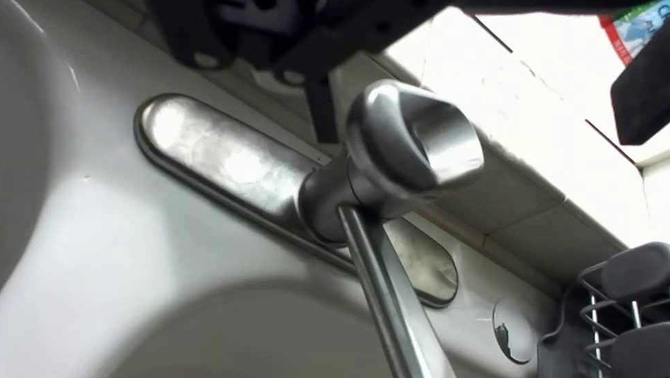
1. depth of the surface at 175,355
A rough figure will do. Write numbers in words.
Two hundred eighteen millimetres
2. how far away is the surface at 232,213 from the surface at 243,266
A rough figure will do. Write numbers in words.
Twenty-seven millimetres
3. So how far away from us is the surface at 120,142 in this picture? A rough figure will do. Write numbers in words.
Two hundred forty millimetres
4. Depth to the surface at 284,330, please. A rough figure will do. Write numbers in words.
Two hundred forty-six millimetres
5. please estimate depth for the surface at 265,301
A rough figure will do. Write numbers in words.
Two hundred forty-four millimetres
